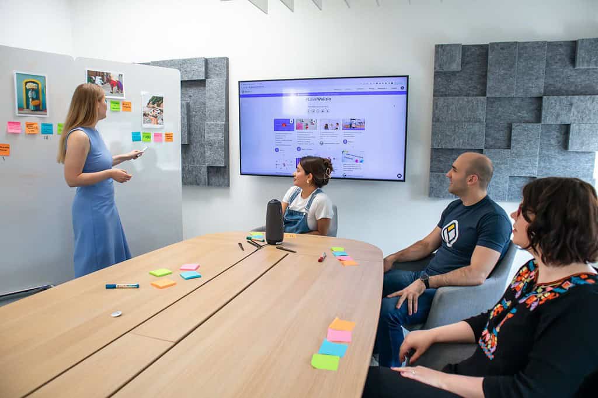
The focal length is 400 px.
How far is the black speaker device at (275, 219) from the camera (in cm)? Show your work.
Endpoints: (274, 199), (274, 245)
Real span ~ 26.0 cm
Span in the image = 245 - 199 = 46 px
Depth = focal length * real span / span in the image = 400 * 26.0 / 46 = 226.1 cm
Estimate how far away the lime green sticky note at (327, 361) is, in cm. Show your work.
Endpoints: (311, 360), (339, 363)
Real span ~ 7.6 cm
Span in the image = sqrt((339 - 311)**2 + (363 - 360)**2) = 28 px
Depth = focal length * real span / span in the image = 400 * 7.6 / 28 = 108.6 cm
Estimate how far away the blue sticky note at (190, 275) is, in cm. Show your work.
Endpoints: (180, 276), (200, 274)
Real span ~ 8.7 cm
Span in the image = sqrt((200 - 180)**2 + (276 - 274)**2) = 20 px
Depth = focal length * real span / span in the image = 400 * 8.7 / 20 = 174.0 cm
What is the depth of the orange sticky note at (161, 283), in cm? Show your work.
Endpoints: (152, 285), (175, 281)
Real span ~ 9.6 cm
Span in the image = sqrt((175 - 152)**2 + (285 - 281)**2) = 23 px
Depth = focal length * real span / span in the image = 400 * 9.6 / 23 = 167.0 cm
